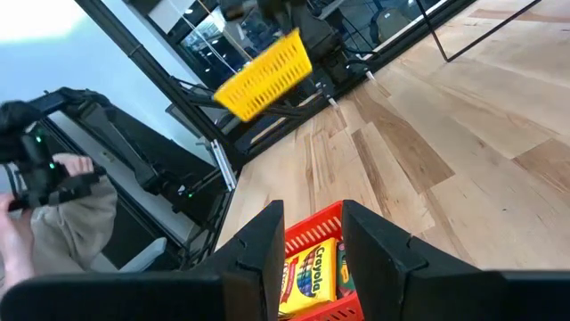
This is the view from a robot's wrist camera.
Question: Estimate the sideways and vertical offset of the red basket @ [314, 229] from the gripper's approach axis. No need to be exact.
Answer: 1 in to the right / 5 in down.

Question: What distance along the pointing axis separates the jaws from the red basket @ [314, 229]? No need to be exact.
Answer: Approximately 7 in.

